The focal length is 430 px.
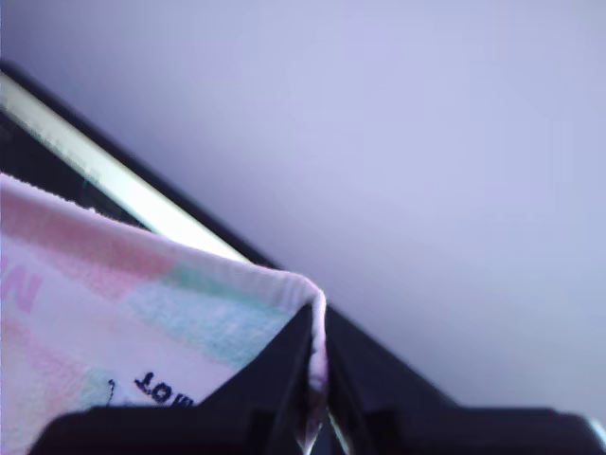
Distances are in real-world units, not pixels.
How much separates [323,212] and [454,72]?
5.10 inches

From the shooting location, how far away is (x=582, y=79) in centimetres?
26.9

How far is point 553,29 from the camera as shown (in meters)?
0.27

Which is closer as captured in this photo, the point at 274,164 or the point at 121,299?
the point at 121,299

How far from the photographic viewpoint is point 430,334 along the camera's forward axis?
0.31 meters

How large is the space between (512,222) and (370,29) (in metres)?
0.16

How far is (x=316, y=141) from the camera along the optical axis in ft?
1.03

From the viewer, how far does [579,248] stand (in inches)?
11.39

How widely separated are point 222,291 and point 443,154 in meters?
0.21

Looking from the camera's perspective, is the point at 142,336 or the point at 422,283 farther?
the point at 422,283

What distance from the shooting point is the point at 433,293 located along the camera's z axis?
0.31 metres

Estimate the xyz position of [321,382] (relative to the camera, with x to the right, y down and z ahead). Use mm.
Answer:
(3, 37, 104)

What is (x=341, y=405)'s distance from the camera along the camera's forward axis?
0.09 meters

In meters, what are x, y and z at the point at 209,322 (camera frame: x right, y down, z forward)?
(-0.033, 0.031, 0.142)

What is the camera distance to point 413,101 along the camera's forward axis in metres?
0.30

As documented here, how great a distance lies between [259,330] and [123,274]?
54 millimetres

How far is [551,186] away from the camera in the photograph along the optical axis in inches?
11.20

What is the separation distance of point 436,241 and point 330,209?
79 mm

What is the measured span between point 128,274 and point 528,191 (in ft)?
0.84

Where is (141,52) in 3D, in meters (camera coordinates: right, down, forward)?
(-0.123, -0.130, 0.316)
